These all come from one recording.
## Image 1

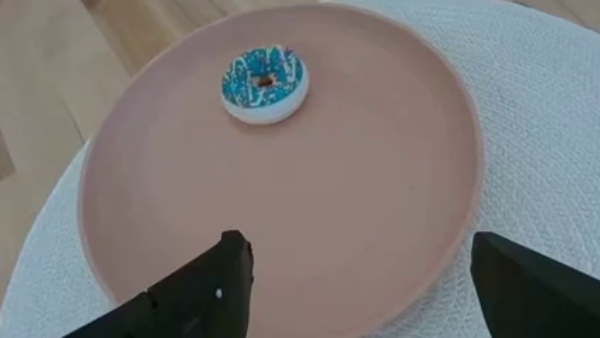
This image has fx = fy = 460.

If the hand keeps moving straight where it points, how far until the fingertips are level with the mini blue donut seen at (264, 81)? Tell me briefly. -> 15.3 centimetres in the pointing direction.
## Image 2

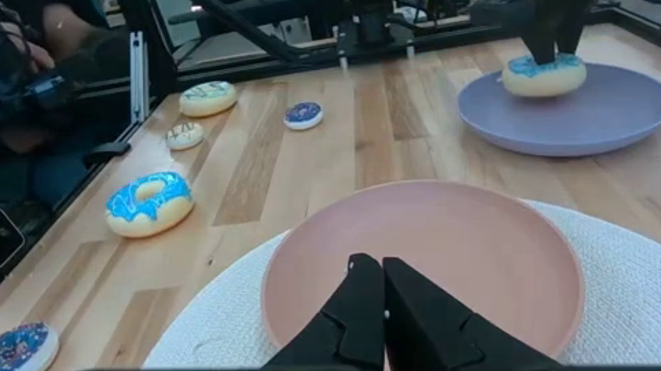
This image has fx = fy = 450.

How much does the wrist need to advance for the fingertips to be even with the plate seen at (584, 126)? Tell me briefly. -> I'd say 33.3 centimetres.
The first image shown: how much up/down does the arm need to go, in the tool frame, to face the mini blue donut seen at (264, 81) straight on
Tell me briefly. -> Move 1.5 centimetres up.
